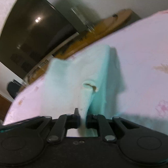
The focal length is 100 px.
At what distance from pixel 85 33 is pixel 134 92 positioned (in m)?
0.825

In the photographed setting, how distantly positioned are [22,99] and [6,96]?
3.072 m

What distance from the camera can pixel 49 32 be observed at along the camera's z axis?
754 millimetres

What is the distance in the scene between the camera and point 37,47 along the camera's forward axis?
88.5 cm

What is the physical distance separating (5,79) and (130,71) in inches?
105.13

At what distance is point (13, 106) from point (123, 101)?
2.811 feet

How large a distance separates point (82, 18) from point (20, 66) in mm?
1017

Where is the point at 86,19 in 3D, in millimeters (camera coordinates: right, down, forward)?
(22, -607, 760)

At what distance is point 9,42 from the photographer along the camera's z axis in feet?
2.673

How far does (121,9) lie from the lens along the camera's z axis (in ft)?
2.241

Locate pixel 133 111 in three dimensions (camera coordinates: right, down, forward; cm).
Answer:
(7.4, 4.1, 12.7)

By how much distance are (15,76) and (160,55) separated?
2.279 meters

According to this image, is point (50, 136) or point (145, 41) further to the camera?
point (145, 41)

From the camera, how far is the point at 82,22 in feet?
2.571

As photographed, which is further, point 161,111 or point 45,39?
point 45,39

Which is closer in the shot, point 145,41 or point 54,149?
point 54,149

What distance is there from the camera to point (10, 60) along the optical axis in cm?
104.2

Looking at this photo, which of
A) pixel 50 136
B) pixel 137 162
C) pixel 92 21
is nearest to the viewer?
pixel 137 162

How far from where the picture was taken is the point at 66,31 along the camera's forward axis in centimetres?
74.2

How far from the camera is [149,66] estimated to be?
0.488 ft

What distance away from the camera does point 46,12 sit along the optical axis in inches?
23.56

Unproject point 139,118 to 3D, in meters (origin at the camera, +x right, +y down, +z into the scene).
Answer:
(0.079, 0.049, 0.115)

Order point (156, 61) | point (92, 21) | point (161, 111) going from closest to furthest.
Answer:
point (161, 111) → point (156, 61) → point (92, 21)
